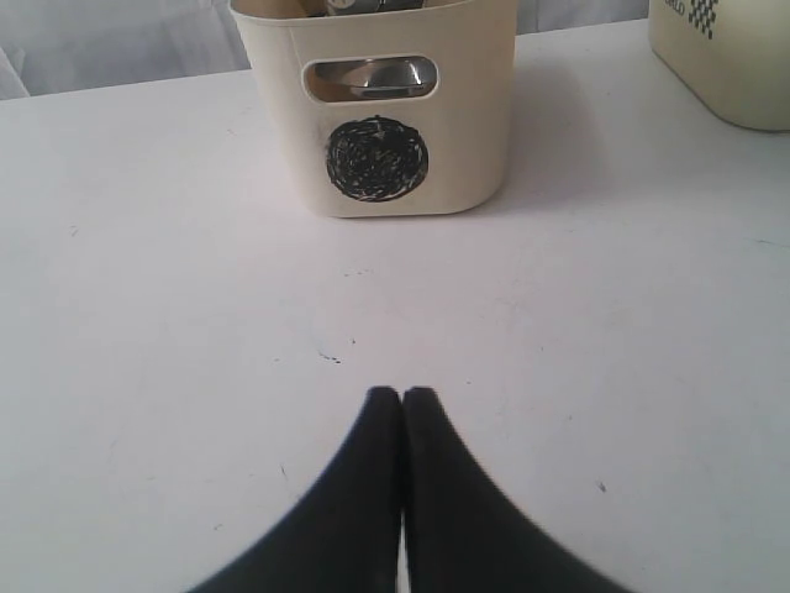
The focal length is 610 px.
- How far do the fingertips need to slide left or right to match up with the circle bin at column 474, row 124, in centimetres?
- Roughly 4.9 cm to the right for the circle bin.
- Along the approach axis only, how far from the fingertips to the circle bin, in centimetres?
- 28.3 cm more.
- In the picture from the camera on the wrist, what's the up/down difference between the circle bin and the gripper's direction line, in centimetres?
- Shift 2.4 cm up to line up.
